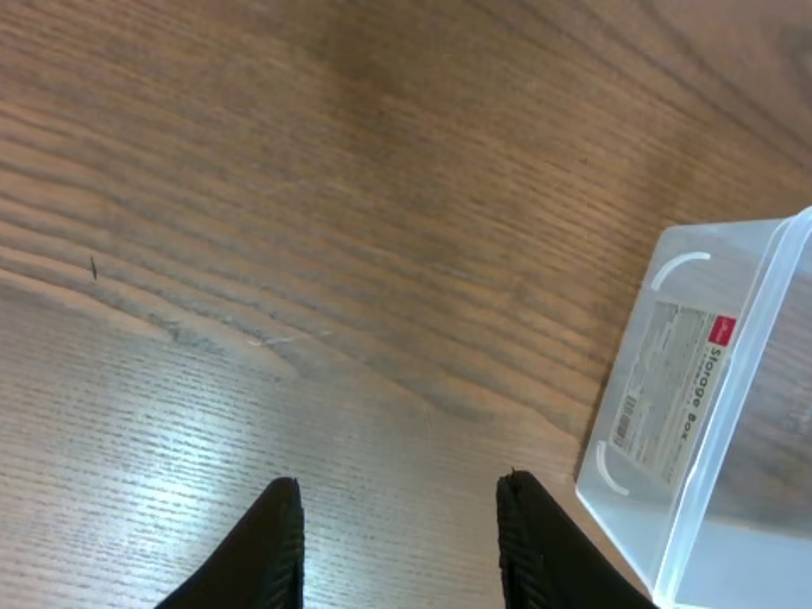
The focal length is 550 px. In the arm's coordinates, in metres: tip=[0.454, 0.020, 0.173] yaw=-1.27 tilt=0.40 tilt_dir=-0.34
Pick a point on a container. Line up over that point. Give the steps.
Container: pixel (772, 474)
Where the gripper would land: (334, 326)
Error right in the image ≈ 0.273 m
Error up in the image ≈ -0.105 m
Image right, in the arm's axes = (cos(yaw), sin(yaw)) = (cos(-1.27), sin(-1.27)) = (0.296, -0.955)
Image up, in the arm's axes = (-sin(yaw), cos(yaw)) = (0.955, 0.296)
Move = error right · image right + error up · image up = 0.273 · (0.296, -0.955) + (-0.105) · (0.955, 0.296) = (-0.019, -0.292) m
Goal = tip + move = (0.454, 0.020) + (-0.019, -0.292) = (0.435, -0.272) m
Distance to move = √((-0.019)² + (-0.292)²) = 0.293 m
Lined up before the move (within 0.02 m)? 0.293 ≥ 0.02, so no
